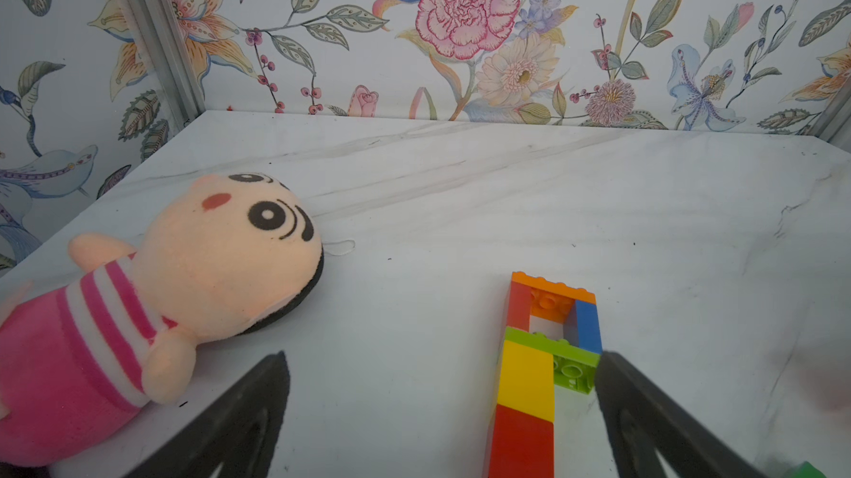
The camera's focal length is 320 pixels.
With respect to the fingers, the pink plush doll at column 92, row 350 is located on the left.
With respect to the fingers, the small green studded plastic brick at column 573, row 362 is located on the right.
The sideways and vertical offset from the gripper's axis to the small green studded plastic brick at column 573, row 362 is 83 millimeters right and 95 millimeters down.
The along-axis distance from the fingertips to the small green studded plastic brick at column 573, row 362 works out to 74 millimeters.
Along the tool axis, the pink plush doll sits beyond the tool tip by 45 millimeters.
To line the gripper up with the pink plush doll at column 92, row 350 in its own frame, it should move 172 millimeters left and 49 millimeters down.
